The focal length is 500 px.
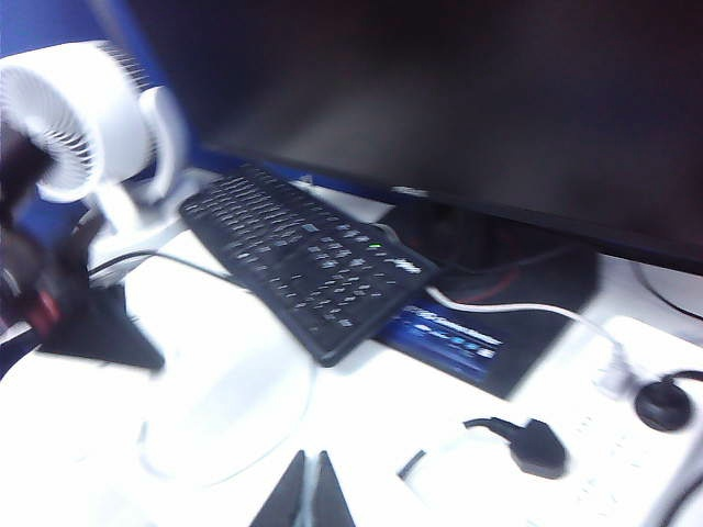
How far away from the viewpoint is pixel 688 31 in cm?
23.0

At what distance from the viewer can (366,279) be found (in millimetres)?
512

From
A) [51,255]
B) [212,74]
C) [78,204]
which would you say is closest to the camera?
[51,255]

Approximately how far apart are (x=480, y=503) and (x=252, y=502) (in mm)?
181

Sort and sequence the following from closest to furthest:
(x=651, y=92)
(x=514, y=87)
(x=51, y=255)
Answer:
(x=651, y=92)
(x=514, y=87)
(x=51, y=255)

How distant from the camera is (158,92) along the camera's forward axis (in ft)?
2.35

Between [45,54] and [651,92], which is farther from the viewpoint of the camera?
[45,54]

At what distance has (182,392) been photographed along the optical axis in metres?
0.51

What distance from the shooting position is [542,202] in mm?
355

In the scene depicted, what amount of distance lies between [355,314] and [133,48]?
0.66 metres

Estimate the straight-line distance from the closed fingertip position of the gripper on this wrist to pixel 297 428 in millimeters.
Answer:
375

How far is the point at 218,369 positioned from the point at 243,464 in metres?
0.12

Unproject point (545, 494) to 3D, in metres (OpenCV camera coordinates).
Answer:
(0.124, 0.154, 0.332)

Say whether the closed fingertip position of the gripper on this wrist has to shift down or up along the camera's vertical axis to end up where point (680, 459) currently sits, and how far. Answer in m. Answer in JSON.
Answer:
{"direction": "down", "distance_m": 0.092}

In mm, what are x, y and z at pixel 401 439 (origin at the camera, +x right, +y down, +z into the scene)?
(36, 148, 417)

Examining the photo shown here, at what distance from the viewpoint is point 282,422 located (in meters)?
0.46

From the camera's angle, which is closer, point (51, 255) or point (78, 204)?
point (51, 255)

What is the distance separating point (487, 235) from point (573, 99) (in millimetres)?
209

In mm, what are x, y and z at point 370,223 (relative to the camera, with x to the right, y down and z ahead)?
(17, -49, 639)

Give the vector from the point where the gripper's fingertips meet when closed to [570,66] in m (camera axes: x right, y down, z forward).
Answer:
(0.125, -0.144, 0.179)

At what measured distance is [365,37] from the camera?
34.5cm

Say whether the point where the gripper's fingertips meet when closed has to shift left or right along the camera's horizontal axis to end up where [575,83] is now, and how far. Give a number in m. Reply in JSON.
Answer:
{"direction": "right", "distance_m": 0.130}

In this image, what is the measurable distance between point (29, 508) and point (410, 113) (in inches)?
19.07

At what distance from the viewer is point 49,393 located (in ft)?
1.83

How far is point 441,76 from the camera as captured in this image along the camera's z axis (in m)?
0.33

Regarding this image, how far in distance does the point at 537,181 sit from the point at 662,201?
0.08 metres

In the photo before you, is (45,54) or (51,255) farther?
(45,54)
